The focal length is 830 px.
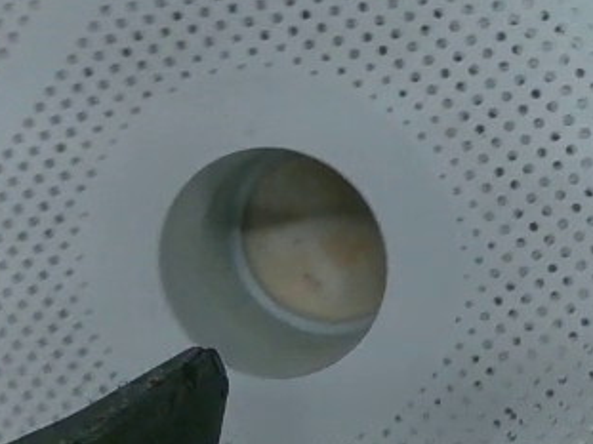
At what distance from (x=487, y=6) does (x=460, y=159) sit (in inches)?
1.31

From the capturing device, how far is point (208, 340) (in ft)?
0.689

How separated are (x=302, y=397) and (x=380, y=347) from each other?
0.075 ft

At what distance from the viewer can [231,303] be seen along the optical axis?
23.2 centimetres

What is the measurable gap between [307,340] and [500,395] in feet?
0.199

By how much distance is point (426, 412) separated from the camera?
19.0 cm

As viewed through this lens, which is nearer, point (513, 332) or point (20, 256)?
point (513, 332)

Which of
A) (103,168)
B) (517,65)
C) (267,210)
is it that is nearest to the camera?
(517,65)

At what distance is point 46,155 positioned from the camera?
208 millimetres

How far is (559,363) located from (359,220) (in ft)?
0.302

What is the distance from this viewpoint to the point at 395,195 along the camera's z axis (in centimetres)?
18.7

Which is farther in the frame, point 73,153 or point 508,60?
point 73,153

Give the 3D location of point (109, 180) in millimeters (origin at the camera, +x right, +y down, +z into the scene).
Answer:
(-42, -9, 205)

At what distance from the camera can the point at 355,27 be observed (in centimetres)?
18.5

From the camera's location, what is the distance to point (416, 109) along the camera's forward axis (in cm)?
18.3

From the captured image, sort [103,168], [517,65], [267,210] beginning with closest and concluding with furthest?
[517,65]
[103,168]
[267,210]

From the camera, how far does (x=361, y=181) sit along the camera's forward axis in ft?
0.622

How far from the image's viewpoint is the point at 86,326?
21.0cm

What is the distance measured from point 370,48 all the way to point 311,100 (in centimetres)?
1.8

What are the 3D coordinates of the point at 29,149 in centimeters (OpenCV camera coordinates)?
(-6.1, -1.6, 20.9)

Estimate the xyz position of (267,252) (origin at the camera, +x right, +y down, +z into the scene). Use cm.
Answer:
(-0.8, 1.0, 26.6)

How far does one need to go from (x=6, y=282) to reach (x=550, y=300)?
130 mm

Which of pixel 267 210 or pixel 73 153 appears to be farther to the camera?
pixel 267 210
